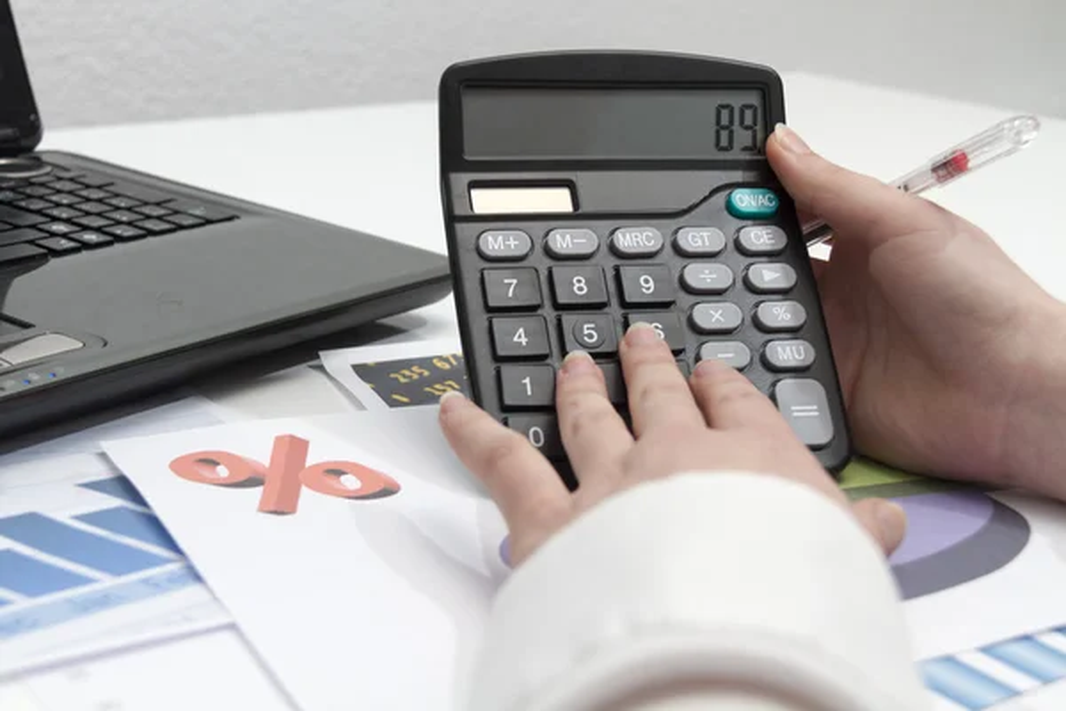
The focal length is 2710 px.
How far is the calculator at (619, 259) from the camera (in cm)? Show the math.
Edges: (567, 51), (570, 484)
True span parallel to the image plane ~ 14.4 cm
Span in pixels = sqrt((570 - 567)**2 + (484 - 51)**2) = 433 px
Depth = focal length * true span / span in pixels = 2710 * 14.4 / 433 = 90.1 cm
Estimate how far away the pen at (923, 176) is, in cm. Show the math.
Edges: (804, 240), (1038, 121)
True span parallel to the image plane ~ 9.1 cm
Span in pixels = sqrt((1038 - 804)**2 + (240 - 121)**2) = 263 px
Depth = focal length * true span / span in pixels = 2710 * 9.1 / 263 = 93.8 cm
